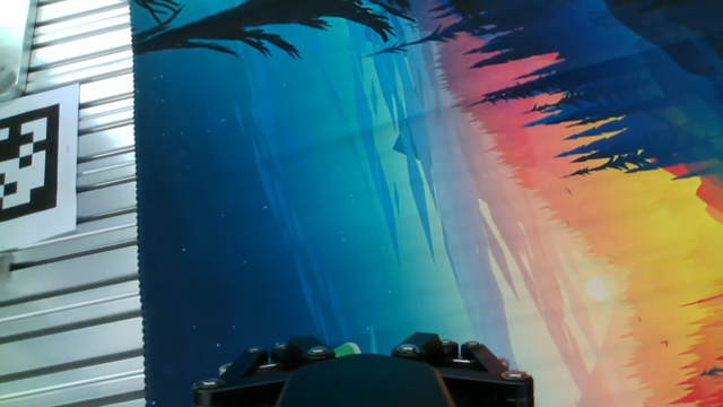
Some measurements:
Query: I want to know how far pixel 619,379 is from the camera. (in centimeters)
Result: 44.2
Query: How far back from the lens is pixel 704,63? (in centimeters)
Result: 55.5
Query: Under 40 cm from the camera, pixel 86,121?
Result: nope
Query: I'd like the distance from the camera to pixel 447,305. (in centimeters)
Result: 48.7
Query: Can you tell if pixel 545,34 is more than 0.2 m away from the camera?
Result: yep
